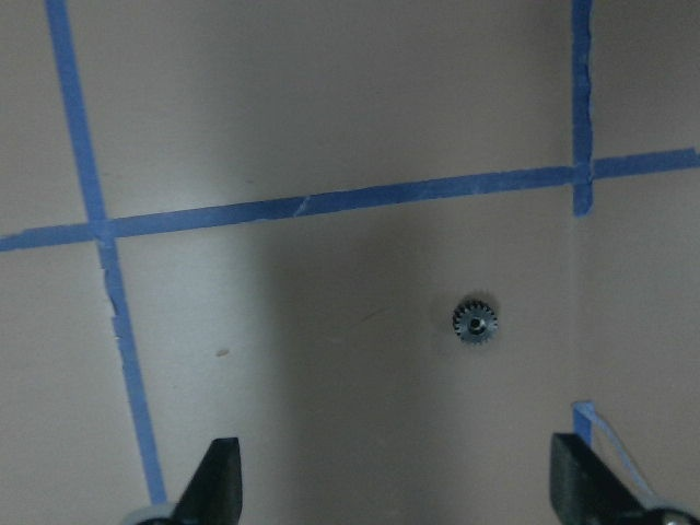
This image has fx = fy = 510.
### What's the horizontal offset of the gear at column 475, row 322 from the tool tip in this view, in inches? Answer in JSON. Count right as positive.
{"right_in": 2.0}

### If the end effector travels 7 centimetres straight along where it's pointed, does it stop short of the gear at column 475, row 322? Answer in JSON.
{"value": true}

